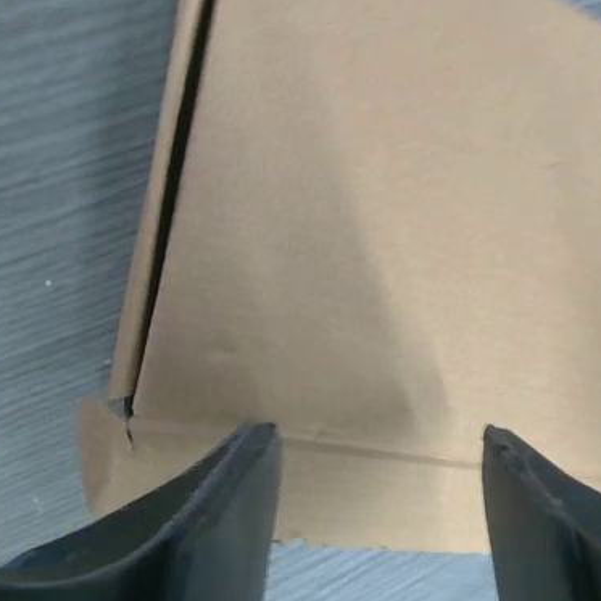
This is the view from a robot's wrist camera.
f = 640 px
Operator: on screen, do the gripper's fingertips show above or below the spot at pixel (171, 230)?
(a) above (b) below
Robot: b
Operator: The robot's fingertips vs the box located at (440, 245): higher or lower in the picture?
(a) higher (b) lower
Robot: b
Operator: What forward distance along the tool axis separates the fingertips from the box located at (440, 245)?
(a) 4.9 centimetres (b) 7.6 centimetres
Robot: a
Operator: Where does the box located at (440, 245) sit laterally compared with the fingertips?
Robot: 1.6 centimetres right
